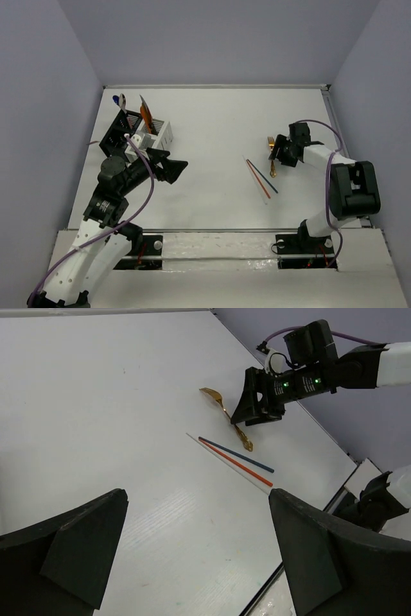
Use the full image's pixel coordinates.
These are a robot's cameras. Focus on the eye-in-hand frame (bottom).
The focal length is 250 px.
Question: Of the point at 139,491 and the orange stick near 234,462, which sits deeper in the scene?
Answer: The orange stick near 234,462.

Question: Which of the two, the white stick near 218,457 or the point at 111,498, is further from the camera?
Answer: The white stick near 218,457.

Question: What distance is the point at 240,416 from the camera at? In centimetres, please.
Answer: About 53.8 centimeters.

